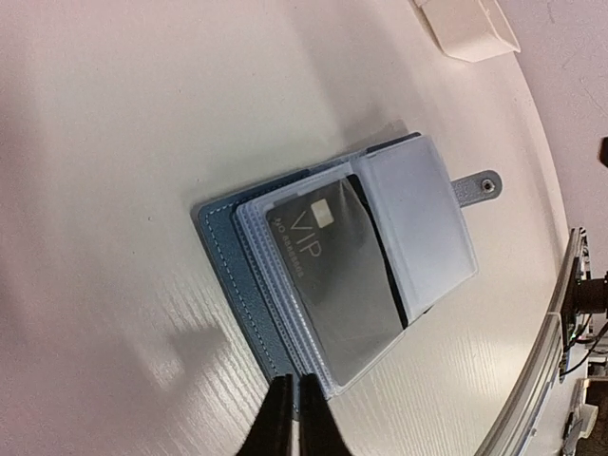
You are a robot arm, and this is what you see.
The range from the camera to the dark-blue card holder at column 228, row 252 is 0.123 m.
Judging by eye, pixel column 256, row 237 is 0.124 m from the camera.
Of the long white tray at column 470, row 25 and pixel column 154, row 72, the camera is farther from the long white tray at column 470, row 25.
From the viewpoint of this photo, the dark credit card marked VIP at column 337, row 275 is 0.139 m away.
The depth gap between pixel column 289, row 249 and the farther pixel column 374, row 123 is 0.061 m.
For pixel column 219, row 415 versus pixel column 297, row 123, the deeper object is pixel column 297, row 123.
Pixel column 374, row 123 and the long white tray at column 470, row 25 are 0.167 m apart.
The distance between the lens and pixel column 540, row 237 is 0.359 m.
